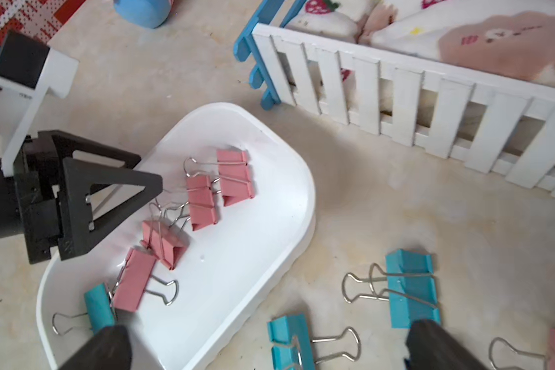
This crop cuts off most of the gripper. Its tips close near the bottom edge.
How far in front of the end effector tip, along its axis, is the storage box at <239, 278> in mm?
=> Approximately 167 mm.
Does reaching the storage box at <239, 278> mean moving the hand left or right?
=> Left.
